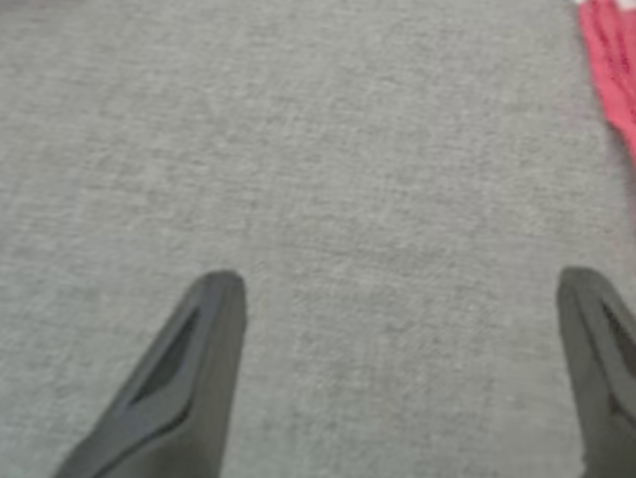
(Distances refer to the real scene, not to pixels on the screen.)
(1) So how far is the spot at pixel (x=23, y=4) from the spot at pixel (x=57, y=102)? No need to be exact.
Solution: They're about 4 centimeters apart.
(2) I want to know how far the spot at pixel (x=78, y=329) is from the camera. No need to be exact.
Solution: That's 14 centimeters.
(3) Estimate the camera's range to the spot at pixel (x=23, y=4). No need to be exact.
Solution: 20 centimeters, roughly.
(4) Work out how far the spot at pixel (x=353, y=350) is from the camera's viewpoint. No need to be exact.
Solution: Roughly 14 centimeters.
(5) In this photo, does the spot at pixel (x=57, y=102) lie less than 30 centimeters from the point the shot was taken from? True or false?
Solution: true
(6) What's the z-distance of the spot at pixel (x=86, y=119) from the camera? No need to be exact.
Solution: 18 centimeters or so.
